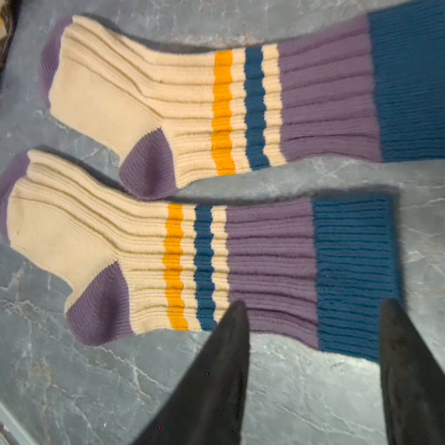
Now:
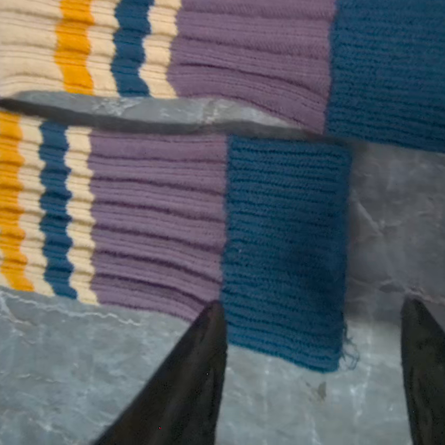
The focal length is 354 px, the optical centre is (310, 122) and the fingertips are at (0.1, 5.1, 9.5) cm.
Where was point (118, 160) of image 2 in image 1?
[244, 223]
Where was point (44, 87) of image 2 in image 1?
[205, 175]
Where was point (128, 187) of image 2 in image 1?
[250, 242]
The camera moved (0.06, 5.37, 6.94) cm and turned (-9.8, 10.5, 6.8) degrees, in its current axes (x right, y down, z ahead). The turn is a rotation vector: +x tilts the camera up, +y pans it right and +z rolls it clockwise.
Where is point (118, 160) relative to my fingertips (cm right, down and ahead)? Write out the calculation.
In image 1: (244, 223)
Lens distortion: small, but non-square pixels can throw off triangulation
Estimated depth ≈ 13.1 cm
Right of the camera = (x − centre x) × depth / focal length = (118 − 310) × 13.1 / 354 = -7.1 cm
Down from the camera = (y − centre y) × depth / focal length = (160 − 122) × 13.1 / 354 = 1.4 cm
From the fingertips = (right, down, depth) − fingertips = (-7.1, 1.4, 13.1) − (0.1, 5.1, 9.5) = (-7.2, -3.7, 3.6) cm
Between the fingers? no
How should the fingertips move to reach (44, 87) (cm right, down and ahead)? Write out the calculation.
In image 1: (205, 175)
Lens distortion: small, but non-square pixels can throw off triangulation
Estimated depth ≈ 13.1 cm
Right of the camera = (x − centre x) × depth / focal length = (44 − 310) × 13.1 / 354 = -9.8 cm
Down from the camera = (y − centre y) × depth / focal length = (87 − 122) × 13.1 / 354 = -1.3 cm
From the fingertips = (right, down, depth) − fingertips = (-9.8, -1.3, 13.1) − (0.1, 5.1, 9.5) = (-9.9, -6.4, 3.6) cm
Between the fingers? no
